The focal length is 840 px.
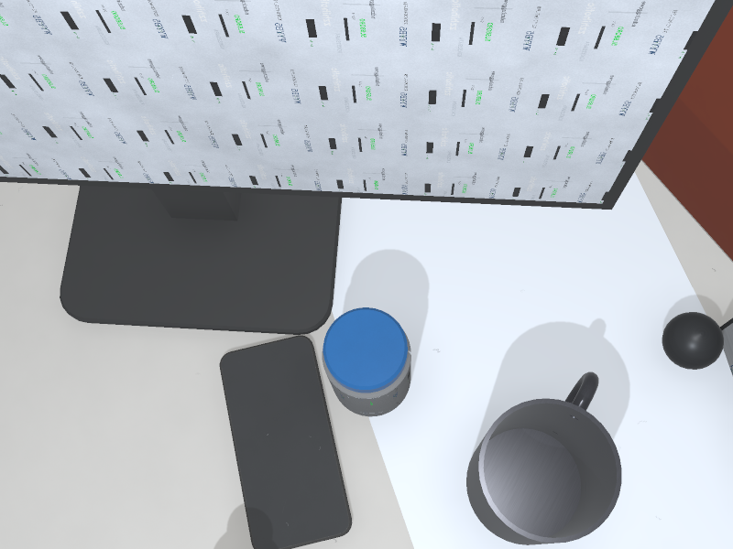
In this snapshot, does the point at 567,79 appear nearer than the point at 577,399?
Yes

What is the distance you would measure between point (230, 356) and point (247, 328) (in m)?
0.026

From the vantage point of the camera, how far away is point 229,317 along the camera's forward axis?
0.657m

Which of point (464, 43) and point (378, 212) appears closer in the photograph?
point (464, 43)

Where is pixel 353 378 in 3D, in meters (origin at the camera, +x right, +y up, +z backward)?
(-0.009, -0.067, -0.542)

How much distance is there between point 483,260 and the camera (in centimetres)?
67.2

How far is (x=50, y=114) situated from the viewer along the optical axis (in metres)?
0.508

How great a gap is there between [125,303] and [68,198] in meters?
0.115

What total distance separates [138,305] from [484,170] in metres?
0.299

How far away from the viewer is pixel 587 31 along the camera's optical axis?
1.285ft

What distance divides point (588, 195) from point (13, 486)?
1.553 feet

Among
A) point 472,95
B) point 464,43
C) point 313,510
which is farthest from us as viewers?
point 313,510

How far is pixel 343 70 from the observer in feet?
1.440

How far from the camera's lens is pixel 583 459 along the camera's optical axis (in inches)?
23.19

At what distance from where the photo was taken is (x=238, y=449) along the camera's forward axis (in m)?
0.626

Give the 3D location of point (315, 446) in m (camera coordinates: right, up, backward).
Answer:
(-0.038, -0.128, -0.624)

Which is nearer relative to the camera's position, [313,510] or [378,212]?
[313,510]

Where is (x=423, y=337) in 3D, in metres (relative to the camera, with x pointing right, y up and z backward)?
(0.045, -0.049, -0.655)

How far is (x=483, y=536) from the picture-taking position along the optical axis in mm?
606

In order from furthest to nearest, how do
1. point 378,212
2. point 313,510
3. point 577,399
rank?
point 378,212
point 313,510
point 577,399

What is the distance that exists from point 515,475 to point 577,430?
78 millimetres

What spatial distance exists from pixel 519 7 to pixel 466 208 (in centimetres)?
31.6

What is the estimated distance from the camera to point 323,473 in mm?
617
